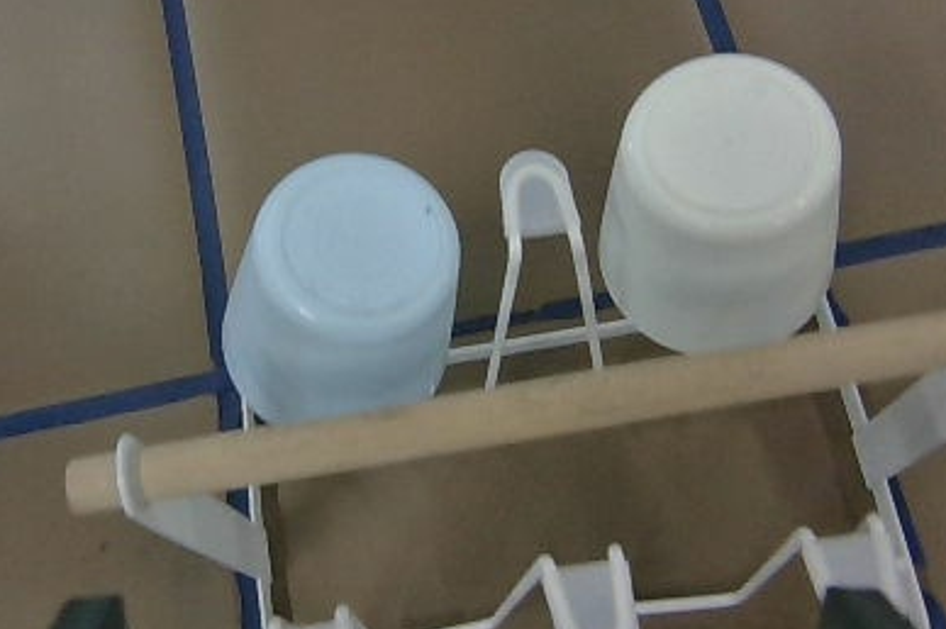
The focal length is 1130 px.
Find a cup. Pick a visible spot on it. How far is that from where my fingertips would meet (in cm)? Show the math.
Where the fingertips would meet: at (466, 617), depth ≈ 16.0 cm
Cup: at (722, 203), depth ≈ 34.2 cm
Ahead = object depth - fingertip depth = 34.2 - 16.0 = 18.2 cm
Right of the fingertips ≈ 9.1 cm
Down from the fingertips ≈ -5.9 cm
Total distance = √(ahead² + right² + down²) = √(18.2² + 9.1² + (-5.9)²) = 21.2 cm
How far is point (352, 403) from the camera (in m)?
0.328
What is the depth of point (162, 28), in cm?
53.0
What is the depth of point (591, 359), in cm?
44.6
